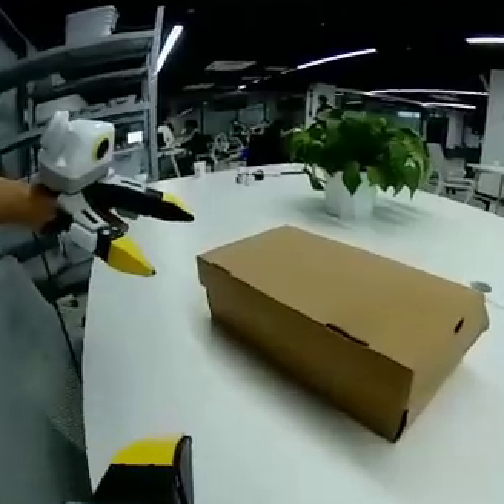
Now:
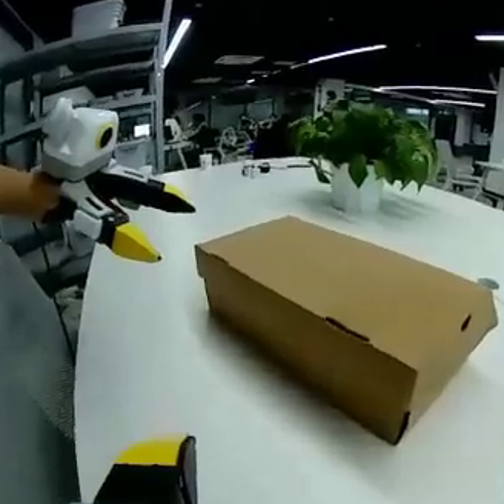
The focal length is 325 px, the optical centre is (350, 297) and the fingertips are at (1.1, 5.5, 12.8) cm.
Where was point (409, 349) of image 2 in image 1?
[405, 351]
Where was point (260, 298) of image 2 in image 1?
[261, 306]
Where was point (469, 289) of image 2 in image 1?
[462, 293]
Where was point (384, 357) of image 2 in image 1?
[384, 360]
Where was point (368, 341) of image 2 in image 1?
[367, 346]
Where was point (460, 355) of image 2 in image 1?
[454, 357]
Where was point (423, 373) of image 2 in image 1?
[419, 373]
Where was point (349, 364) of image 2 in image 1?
[349, 368]
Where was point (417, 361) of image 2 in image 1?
[413, 363]
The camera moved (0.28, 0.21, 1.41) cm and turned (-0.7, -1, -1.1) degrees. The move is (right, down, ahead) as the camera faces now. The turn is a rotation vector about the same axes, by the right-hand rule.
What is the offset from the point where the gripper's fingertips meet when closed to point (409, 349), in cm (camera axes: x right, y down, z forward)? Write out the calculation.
In image 1: (405, 351)
Lens distortion: small
With the camera's turn undone = (405, 351) rotated by (0.7, 1, 1.1) degrees = (410, 348)
Disparity in x = 410 - 409 = 1 px, too small to triangulate
Estimated depth: about 21.3 cm
Right of the camera = (x - centre x) * depth / focal length = (409 - 350) * 21.3 / 325 = 3.9 cm
Down from the camera = (y - centre y) * depth / focal length = (349 - 297) * 21.3 / 325 = 3.4 cm
From the fingertips = (right, down, depth) - fingertips = (3.9, 3.4, 21.3) - (1.1, 5.5, 12.8) = (2.8, -2.1, 8.5) cm
Is that point where the fingertips would close? no
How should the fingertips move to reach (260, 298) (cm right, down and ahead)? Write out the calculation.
In image 1: (261, 306)
Lens distortion: small
With the camera's turn undone = (261, 306) rotated by (0.7, 1, 1.1) degrees = (267, 300)
Disparity in x = 267 - 260 = 7 px, too small to triangulate
Estimated depth: about 29.1 cm
Right of the camera: about -8.3 cm
Down from the camera: about 0.2 cm
From the fingertips = (right, down, depth) - fingertips = (-8.3, 0.2, 29.1) - (1.1, 5.5, 12.8) = (-9.4, -5.3, 16.3) cm
Is that point where the fingertips would close? no
